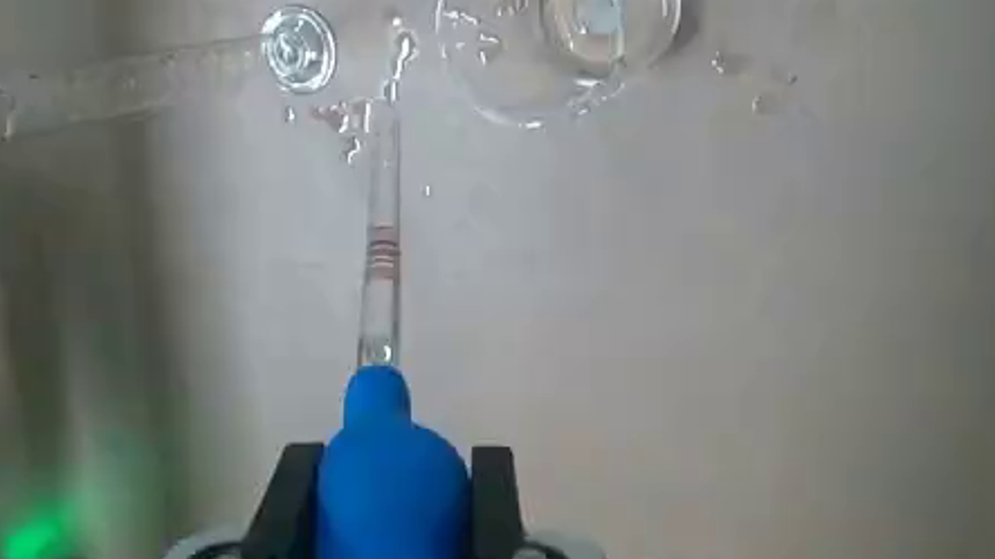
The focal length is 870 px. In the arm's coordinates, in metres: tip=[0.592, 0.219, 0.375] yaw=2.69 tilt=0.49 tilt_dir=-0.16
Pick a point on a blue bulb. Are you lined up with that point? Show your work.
Blue bulb: at (391, 528)
Spot straight below the gripper: (745, 126)
Gap right in the picture ≈ 0.011 m, after correcting for the viewing angle (in raw pixels, the point is left of the landing spot)
Gap up in the picture ≈ 0.009 m, after correcting for the viewing angle (in raw pixels, the point is below the landing spot)
Picture right, in the arm's axes = (cos(yaw), sin(yaw)) = (cos(2.69), sin(2.69)) = (-0.900, 0.436)
Picture up, in the arm's axes = (-sin(yaw), cos(yaw)) = (-0.436, -0.900)
Move = gap right × picture right + gap up × picture up = 0.011 × (-0.900, 0.436) + 0.009 × (-0.436, -0.900) = (-0.014, -0.003) m
Target = tip + move = (0.592, 0.219) + (-0.014, -0.003) = (0.578, 0.216) m
Distance to move = √((-0.014)² + (-0.003)²) = 0.014 m
Lined up (within 0.02 m)? 0.014 < 0.02, so yes
